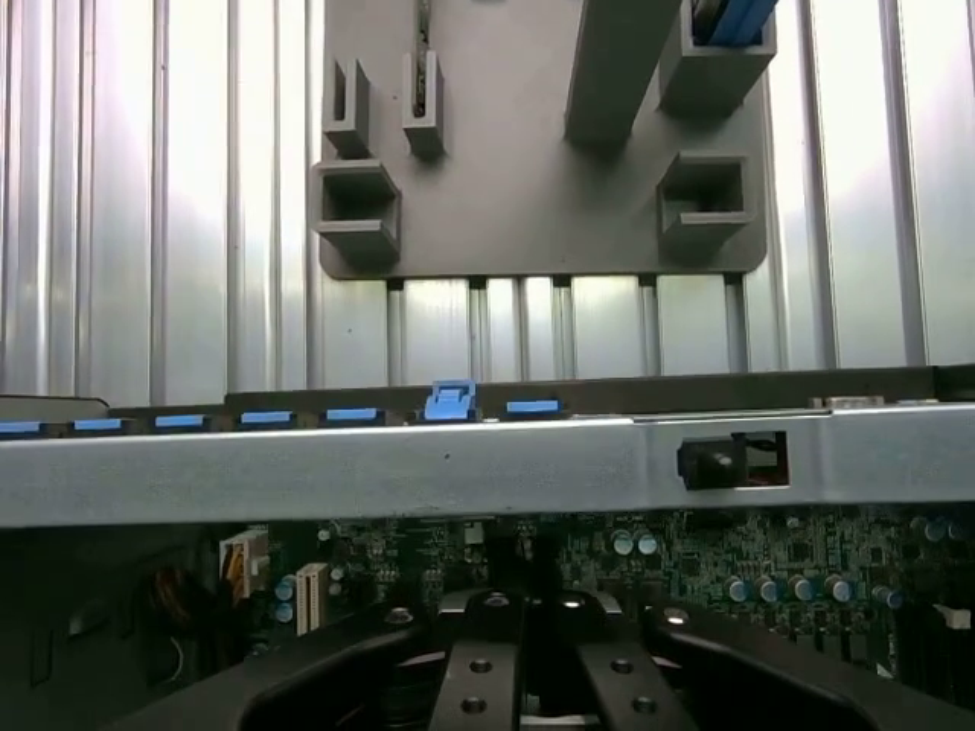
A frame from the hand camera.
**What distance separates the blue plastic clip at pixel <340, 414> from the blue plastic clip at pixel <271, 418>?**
17 mm

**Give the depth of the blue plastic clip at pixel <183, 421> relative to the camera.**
141 mm

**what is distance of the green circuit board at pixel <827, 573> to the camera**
251 mm

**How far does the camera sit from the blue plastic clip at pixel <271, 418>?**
140 mm

